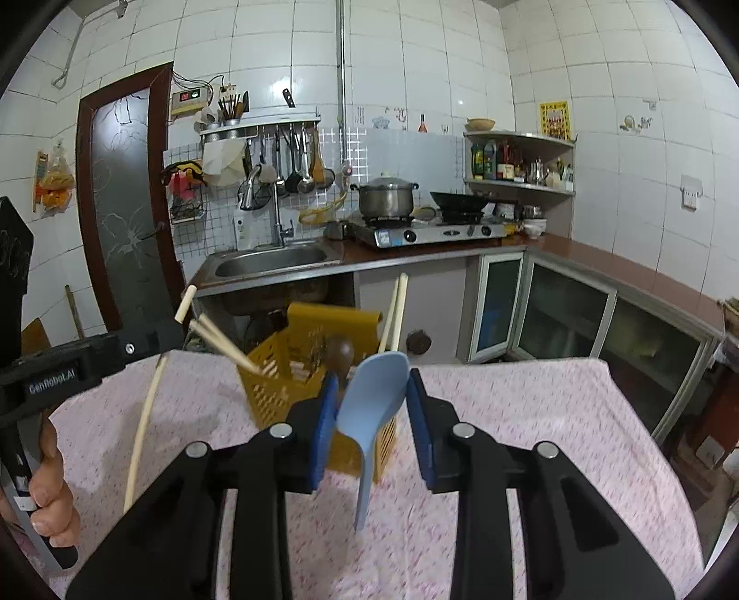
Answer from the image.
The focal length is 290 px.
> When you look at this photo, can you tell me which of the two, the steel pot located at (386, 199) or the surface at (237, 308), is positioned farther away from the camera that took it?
the steel pot located at (386, 199)
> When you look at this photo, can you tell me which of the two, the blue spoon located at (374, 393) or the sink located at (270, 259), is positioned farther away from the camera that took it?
the sink
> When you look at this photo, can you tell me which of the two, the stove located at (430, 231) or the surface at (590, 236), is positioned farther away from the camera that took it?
the surface at (590, 236)
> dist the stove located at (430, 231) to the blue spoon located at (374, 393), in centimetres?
roughly 109.2 centimetres
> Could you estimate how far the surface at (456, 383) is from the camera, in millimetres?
roughly 402 millimetres
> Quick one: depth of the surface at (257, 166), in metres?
roughly 1.011 metres
